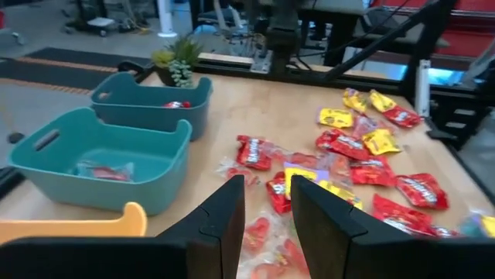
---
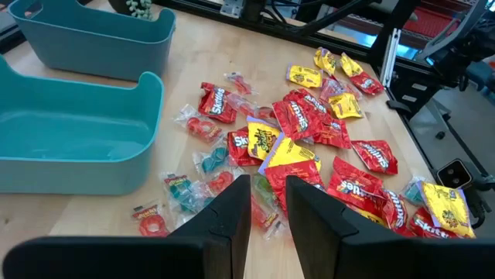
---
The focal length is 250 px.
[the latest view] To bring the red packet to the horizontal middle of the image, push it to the left.
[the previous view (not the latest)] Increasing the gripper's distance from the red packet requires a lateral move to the left.
